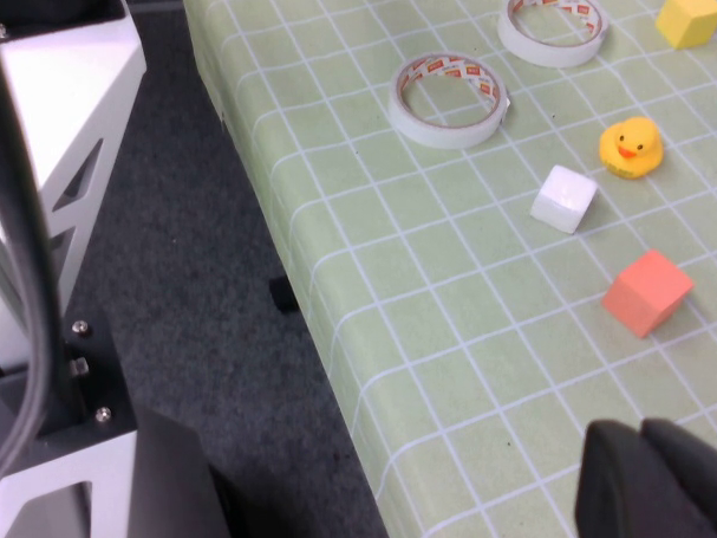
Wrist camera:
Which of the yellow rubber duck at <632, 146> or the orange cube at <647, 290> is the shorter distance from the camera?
the orange cube
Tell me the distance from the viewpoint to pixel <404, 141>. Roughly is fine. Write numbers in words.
five hundred sixty-eight millimetres
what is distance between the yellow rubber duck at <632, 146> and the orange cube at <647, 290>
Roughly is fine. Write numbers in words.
one hundred twenty-eight millimetres
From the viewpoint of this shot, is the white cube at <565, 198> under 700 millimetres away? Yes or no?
yes
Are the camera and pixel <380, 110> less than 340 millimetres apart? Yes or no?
no
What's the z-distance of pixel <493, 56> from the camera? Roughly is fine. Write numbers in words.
six hundred twenty-four millimetres
